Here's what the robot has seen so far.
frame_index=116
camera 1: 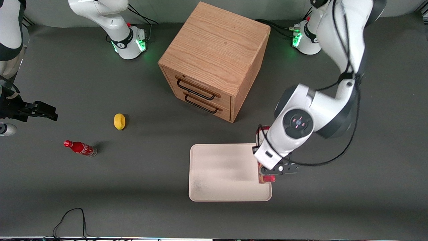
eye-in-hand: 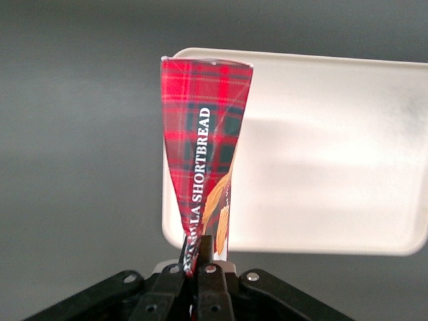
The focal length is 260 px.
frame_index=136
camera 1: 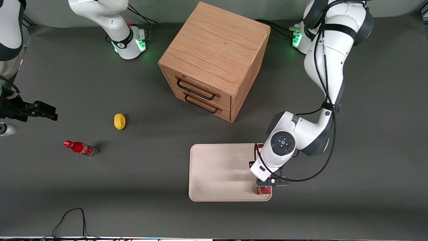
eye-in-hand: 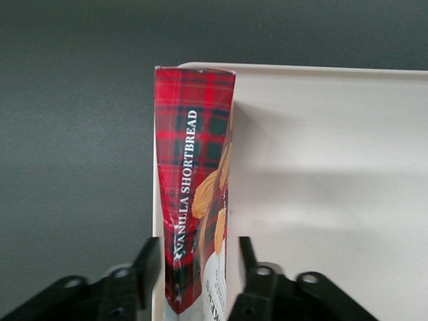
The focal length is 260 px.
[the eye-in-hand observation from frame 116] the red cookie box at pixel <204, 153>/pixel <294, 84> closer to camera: the red cookie box at pixel <204, 153>
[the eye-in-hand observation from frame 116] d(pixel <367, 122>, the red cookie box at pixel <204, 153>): 0.31 m
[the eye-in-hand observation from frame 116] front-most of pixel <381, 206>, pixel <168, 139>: pixel <168, 139>
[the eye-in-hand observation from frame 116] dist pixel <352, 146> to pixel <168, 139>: 0.31 m
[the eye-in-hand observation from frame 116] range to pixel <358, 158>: 0.36 m
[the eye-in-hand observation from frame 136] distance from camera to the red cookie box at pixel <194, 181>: 0.13 m
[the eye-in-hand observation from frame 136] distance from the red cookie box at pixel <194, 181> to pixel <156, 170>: 0.11 m
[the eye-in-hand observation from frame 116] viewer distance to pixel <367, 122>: 0.35 m
